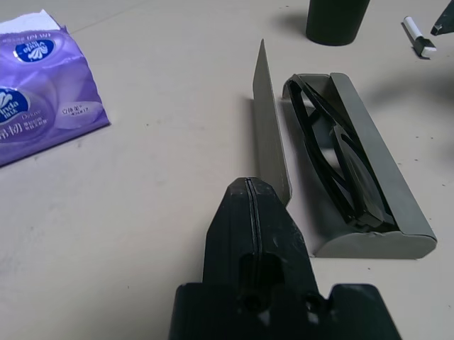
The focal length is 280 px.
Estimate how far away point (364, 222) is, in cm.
12.4
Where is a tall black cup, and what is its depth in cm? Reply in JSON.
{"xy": [335, 20], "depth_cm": 30.6}
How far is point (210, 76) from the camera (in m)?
0.283
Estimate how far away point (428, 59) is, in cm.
30.2
